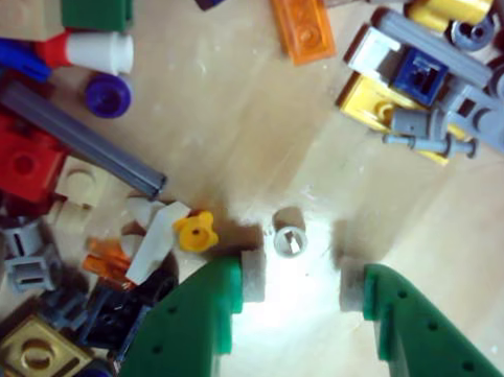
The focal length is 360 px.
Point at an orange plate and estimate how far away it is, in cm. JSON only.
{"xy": [302, 17], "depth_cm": 7.8}
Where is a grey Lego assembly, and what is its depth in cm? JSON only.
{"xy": [481, 114], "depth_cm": 8.3}
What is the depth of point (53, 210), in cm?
8.5
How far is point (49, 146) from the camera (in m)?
0.078
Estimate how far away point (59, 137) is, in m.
0.077
